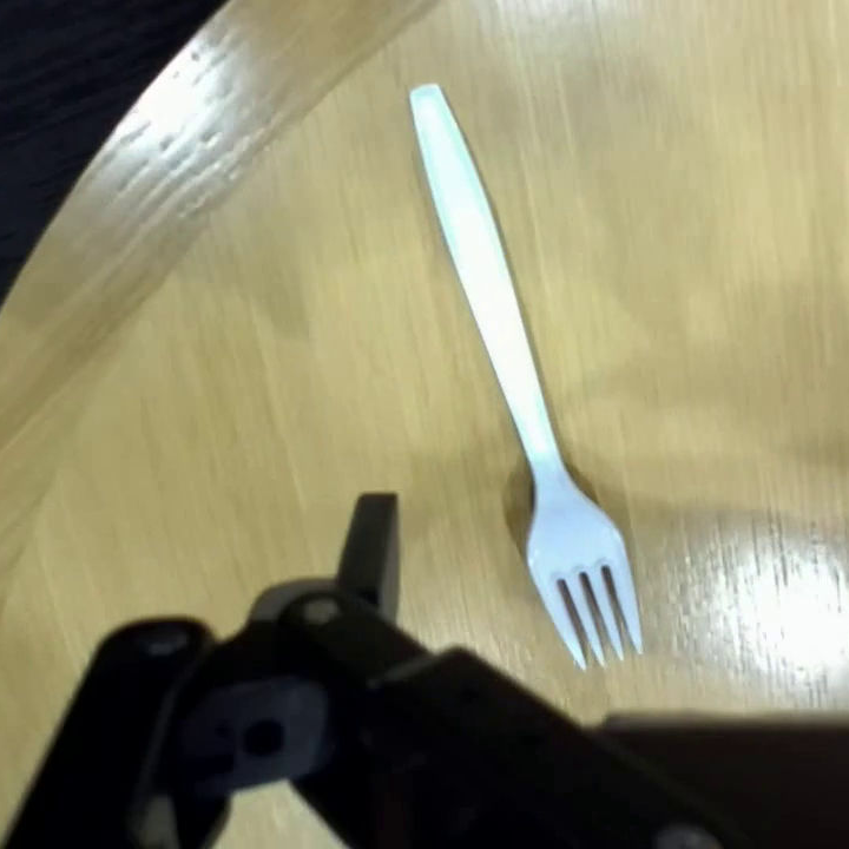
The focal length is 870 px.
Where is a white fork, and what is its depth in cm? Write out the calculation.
Location: (506, 336)
Endpoints: (419, 86), (608, 651)
Apparent size = sqrt((608 - 419)^2 + (651 - 86)^2) = 596 px
Actual size: about 15.6 cm
Distance from the camera = focal length * actual size / apparent size = 870 * 15.6 / 596 = 22.8 cm
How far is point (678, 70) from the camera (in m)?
0.207
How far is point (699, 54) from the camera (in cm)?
20.6
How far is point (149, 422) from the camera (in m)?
0.230
